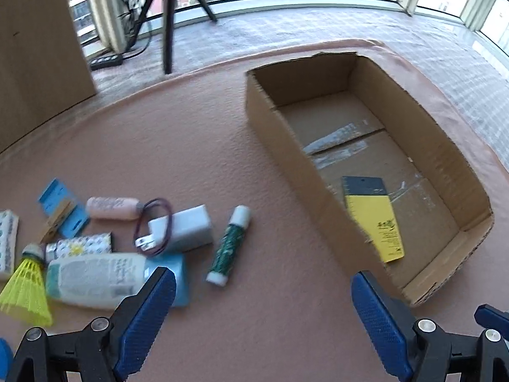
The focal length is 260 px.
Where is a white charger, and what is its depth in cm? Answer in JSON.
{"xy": [183, 230], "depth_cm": 18.7}
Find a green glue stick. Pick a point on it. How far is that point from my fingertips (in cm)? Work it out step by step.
Where the fingertips would meet: pixel (263, 267), depth ≈ 13.1 cm
Green glue stick: pixel (229, 245), depth ≈ 20.7 cm
Forward = object depth - fingertip depth = 20.7 - 13.1 = 7.6 cm
Right of the fingertips ≈ -2.8 cm
Down from the fingertips ≈ 0.2 cm
Straight-line distance = √(forward² + right² + down²) = √(7.6² + (-2.8)² + 0.2²) = 8.1 cm
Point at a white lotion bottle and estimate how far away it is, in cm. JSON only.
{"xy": [94, 283], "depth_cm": 16.7}
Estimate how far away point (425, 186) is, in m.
0.263
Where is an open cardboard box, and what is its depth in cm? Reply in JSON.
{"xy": [454, 169], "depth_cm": 23.1}
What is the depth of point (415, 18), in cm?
62.4
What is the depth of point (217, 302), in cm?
19.7
